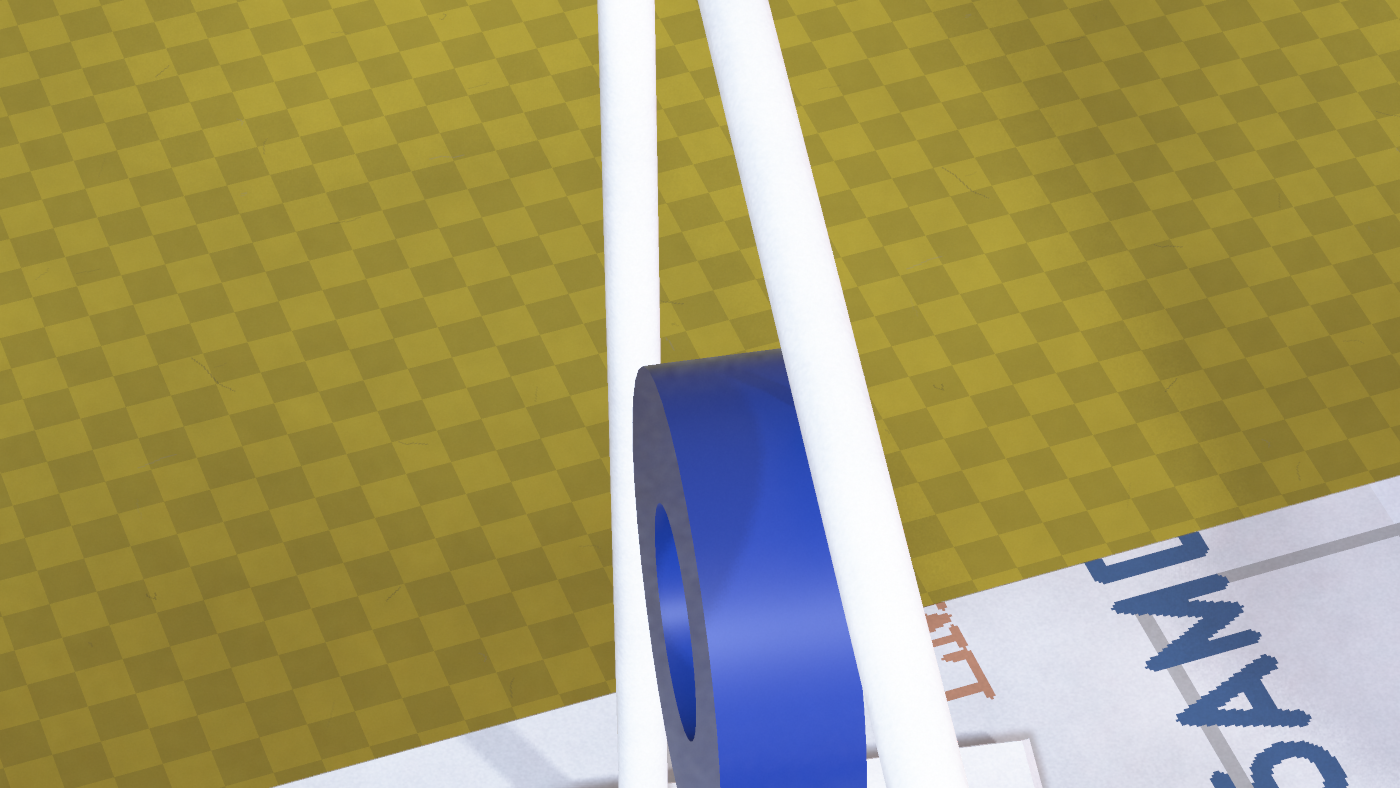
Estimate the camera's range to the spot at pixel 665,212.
220.5 centimetres
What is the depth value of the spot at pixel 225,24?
229.8 centimetres
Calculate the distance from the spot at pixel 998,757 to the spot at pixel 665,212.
123.1 centimetres
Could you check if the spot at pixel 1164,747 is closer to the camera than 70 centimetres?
no
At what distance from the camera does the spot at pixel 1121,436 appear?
210.4 centimetres
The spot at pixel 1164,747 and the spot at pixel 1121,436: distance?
110.5 centimetres
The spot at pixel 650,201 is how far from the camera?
84.9 centimetres
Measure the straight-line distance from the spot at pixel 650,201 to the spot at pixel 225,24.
147.1 centimetres
